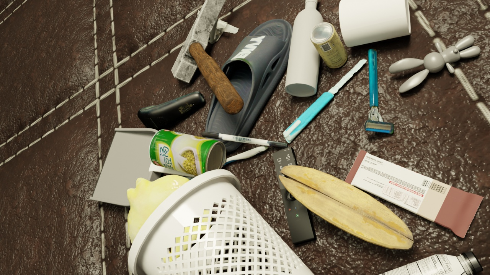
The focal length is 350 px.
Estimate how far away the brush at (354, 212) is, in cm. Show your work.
Edges: (280, 171), (413, 242)
True size across the line of sight ≈ 20.6 cm
Apparent size = sqrt((413 - 280)^2 + (242 - 171)^2) = 151 px
Depth = focal length * true size / apparent size = 350 * 20.6 / 151 = 47.7 cm
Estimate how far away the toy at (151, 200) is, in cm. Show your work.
Edges: (187, 178), (131, 242)
True size across the line of sight ≈ 14.9 cm
Apparent size = sqrt((187 - 131)^2 + (242 - 178)^2) = 85 px
Depth = focal length * true size / apparent size = 350 * 14.9 / 85 = 61.4 cm
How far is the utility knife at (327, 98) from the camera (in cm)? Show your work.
Edges: (285, 138), (365, 59)
True size across the line of sight ≈ 18.2 cm
Apparent size = sqrt((365 - 285)^2 + (138 - 59)^2) = 112 px
Depth = focal length * true size / apparent size = 350 * 18.2 / 112 = 56.9 cm
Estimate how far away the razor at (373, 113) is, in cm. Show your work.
Edges: (374, 49), (374, 131)
True size across the line of sight ≈ 12.4 cm
Apparent size = 131 - 49 = 82 px
Depth = focal length * true size / apparent size = 350 * 12.4 / 82 = 52.9 cm
